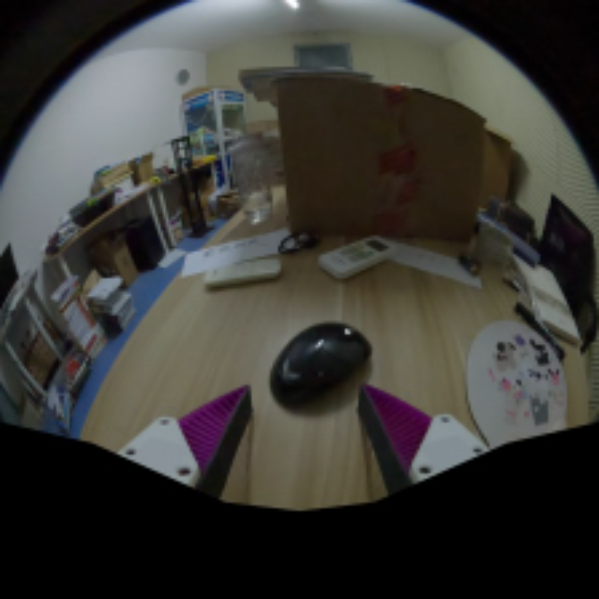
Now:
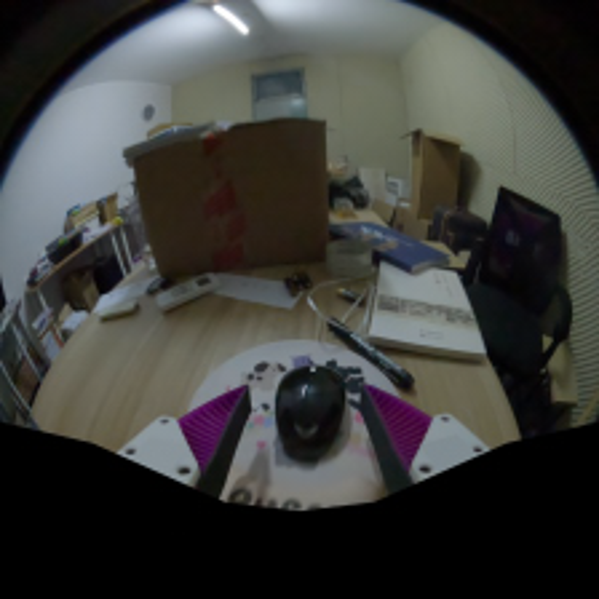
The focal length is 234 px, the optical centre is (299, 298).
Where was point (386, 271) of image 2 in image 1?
[519, 262]
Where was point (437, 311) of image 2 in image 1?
[557, 304]
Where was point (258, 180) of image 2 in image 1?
[438, 150]
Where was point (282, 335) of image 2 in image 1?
[493, 315]
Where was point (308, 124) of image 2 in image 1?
[477, 117]
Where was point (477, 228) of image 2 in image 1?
[527, 224]
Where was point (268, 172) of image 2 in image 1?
[448, 146]
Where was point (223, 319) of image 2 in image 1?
[431, 294]
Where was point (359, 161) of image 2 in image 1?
hidden
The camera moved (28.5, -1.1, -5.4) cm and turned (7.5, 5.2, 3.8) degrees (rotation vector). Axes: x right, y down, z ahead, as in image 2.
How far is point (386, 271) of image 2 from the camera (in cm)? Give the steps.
Match in image 1: (519, 262)
Lens distortion: too large to triangulate
Depth by eye: about 43.0 cm
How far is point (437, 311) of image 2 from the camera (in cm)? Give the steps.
Match in image 1: (557, 304)
Lens distortion: too large to triangulate
Depth by eye: about 31.5 cm
